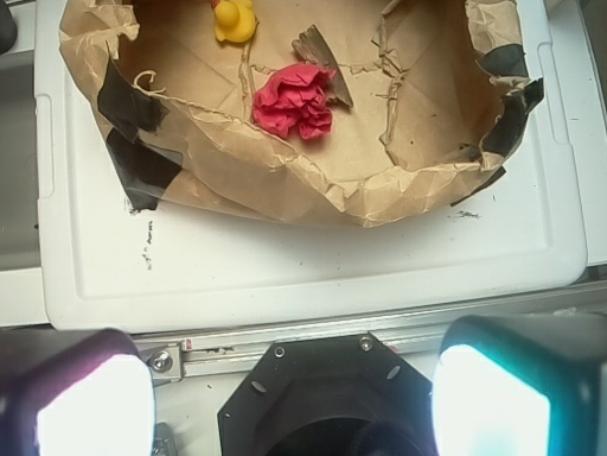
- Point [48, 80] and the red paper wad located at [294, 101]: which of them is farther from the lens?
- Point [48, 80]
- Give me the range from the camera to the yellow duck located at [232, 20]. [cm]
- 27.7 cm
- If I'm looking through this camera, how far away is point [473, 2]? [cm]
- 19.3 cm
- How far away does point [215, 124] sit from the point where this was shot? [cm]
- 18.9 cm
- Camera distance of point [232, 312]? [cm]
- 28.8 cm
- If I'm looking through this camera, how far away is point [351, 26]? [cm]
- 30.0 cm
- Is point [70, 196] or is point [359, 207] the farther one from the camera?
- Point [70, 196]
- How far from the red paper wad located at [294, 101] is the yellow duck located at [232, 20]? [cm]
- 8.7 cm
